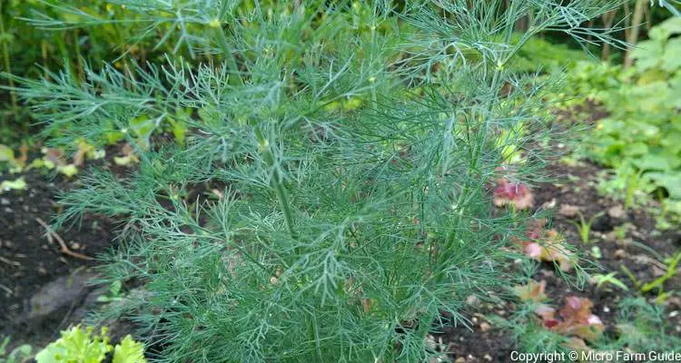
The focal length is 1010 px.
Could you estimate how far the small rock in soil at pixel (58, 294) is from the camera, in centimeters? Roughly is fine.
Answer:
138 cm.
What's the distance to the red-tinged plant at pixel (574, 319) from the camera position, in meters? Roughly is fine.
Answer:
1.28 m.
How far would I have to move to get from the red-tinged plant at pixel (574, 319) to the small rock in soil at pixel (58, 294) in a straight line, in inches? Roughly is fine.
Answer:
27 in.
